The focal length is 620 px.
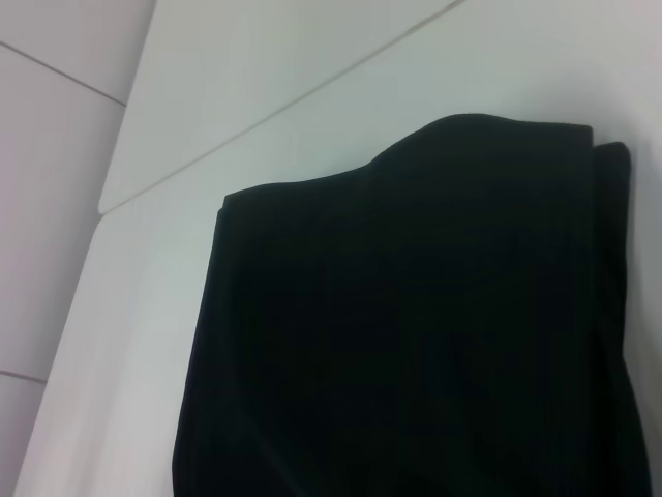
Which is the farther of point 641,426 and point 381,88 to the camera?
point 381,88

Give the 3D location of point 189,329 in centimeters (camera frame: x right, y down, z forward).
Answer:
(-11.5, 6.1, 49.1)

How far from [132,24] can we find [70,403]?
1.827 ft

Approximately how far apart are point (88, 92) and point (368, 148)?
23.91 inches

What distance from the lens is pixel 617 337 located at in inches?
8.80

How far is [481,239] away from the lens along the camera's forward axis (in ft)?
0.86

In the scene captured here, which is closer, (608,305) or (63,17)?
(608,305)

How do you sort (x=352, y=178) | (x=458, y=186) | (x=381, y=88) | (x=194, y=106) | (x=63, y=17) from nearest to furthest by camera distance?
(x=458, y=186) < (x=352, y=178) < (x=381, y=88) < (x=194, y=106) < (x=63, y=17)

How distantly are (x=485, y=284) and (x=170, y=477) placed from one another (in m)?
0.29

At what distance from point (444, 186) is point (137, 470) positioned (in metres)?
0.34

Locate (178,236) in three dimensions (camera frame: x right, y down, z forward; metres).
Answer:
(-0.145, -0.014, 0.577)

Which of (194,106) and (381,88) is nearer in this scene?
(381,88)

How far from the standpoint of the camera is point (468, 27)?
358mm

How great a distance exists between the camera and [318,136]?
0.45 meters

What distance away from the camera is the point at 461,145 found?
0.29 m

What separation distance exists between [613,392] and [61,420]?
0.58 metres

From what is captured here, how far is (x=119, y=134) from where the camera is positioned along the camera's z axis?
84.5cm

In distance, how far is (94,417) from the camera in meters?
0.58

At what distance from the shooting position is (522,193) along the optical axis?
0.842ft

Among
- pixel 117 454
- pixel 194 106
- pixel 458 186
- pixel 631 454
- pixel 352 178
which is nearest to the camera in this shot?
pixel 631 454

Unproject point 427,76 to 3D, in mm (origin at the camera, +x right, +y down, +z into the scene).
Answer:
(54, -104, 372)

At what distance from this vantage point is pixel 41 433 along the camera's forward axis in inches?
26.62

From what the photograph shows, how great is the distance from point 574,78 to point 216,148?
0.37m
